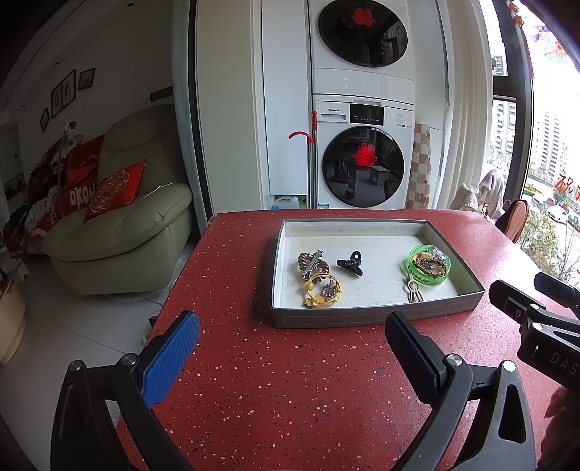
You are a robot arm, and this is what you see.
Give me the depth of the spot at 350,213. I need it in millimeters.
506 mm
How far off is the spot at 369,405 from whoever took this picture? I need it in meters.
0.164 m
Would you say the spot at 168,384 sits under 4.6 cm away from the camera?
no
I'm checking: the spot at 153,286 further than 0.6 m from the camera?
yes
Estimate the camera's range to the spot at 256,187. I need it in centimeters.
100.2 cm
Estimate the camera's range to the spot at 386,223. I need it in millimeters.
398 mm
